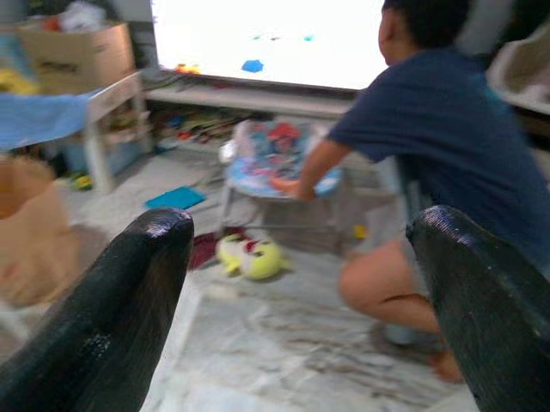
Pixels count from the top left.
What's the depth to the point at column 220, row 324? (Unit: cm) About 94.6 centimetres.
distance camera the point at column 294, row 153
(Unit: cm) 142.4 centimetres from the camera.
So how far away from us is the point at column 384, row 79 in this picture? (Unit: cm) Roughly 65.6 centimetres.
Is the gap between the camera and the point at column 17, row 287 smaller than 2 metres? yep
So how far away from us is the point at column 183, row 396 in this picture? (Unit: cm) Roughly 80.0 centimetres.
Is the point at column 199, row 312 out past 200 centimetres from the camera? nope
